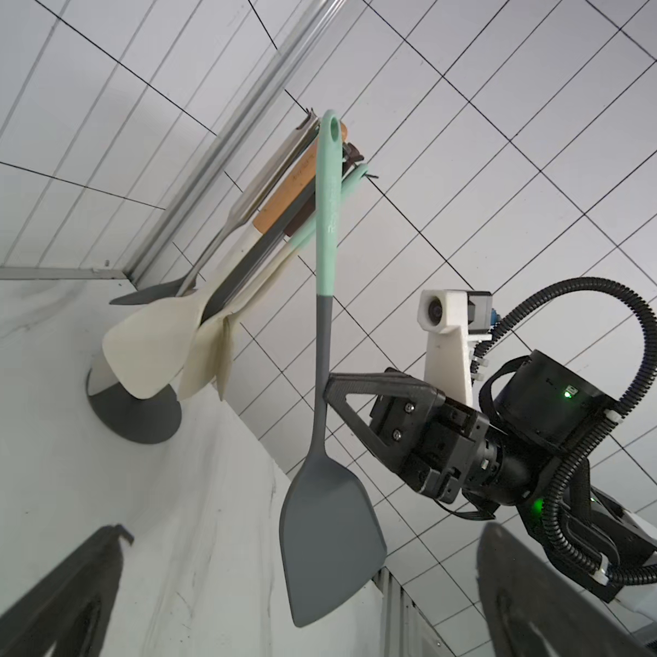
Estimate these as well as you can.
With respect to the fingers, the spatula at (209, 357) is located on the left.
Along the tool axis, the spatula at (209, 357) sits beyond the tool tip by 33.3 centimetres.
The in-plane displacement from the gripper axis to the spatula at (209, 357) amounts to 9.3 centimetres left and 14.7 centimetres down.
